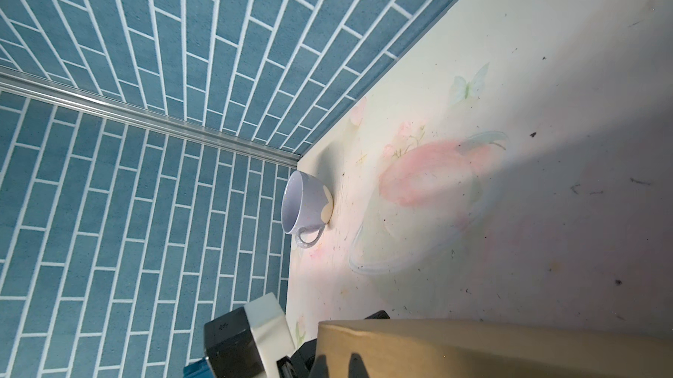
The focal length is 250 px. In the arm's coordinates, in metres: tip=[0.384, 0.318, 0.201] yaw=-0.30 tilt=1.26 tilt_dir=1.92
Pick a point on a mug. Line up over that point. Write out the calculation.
Mug: pixel (307, 206)
Where the gripper would land: (565, 350)
Gap right in the image ≈ -0.293 m
Gap up in the image ≈ 0.213 m
Image right, in the arm's axes = (cos(yaw), sin(yaw)) = (cos(-0.30), sin(-0.30)) = (0.955, -0.296)
Image up, in the arm's axes = (-sin(yaw), cos(yaw)) = (0.296, 0.955)
Move = gap right × image right + gap up × image up = -0.293 × (0.955, -0.296) + 0.213 × (0.296, 0.955) = (-0.217, 0.290) m
New position = tip + move = (0.384, 0.318) + (-0.217, 0.290) = (0.167, 0.608) m
Length of the move = √((-0.217)² + 0.290²) = 0.362 m
Lined up to begin with (within 0.02 m)? 0.362 ≥ 0.02, so no
